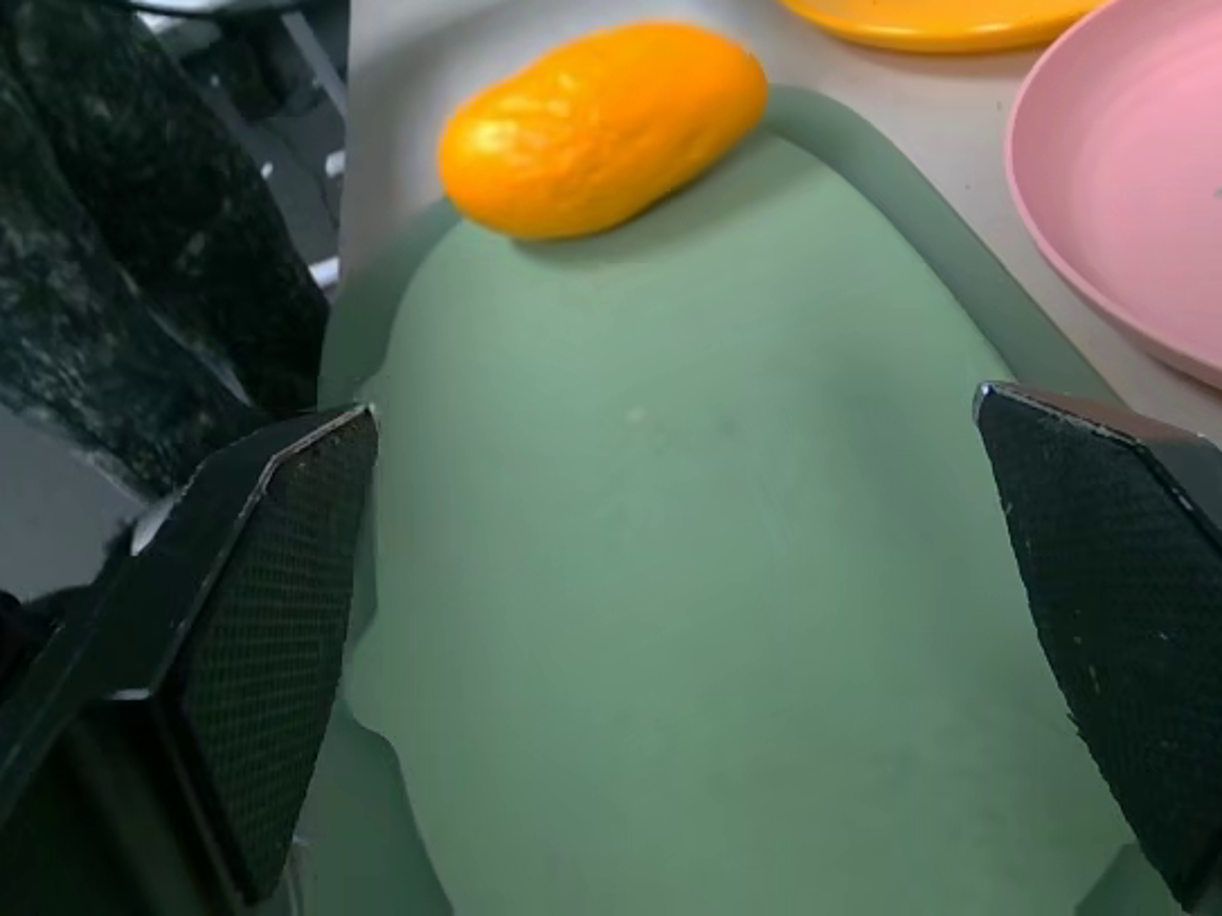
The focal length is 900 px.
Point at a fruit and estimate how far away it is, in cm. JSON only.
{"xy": [629, 111], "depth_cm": 27.3}
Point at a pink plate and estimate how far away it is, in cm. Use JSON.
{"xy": [1169, 127], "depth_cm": 24.7}
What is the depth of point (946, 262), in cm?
24.4
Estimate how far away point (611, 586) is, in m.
0.217
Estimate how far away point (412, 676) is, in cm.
22.1
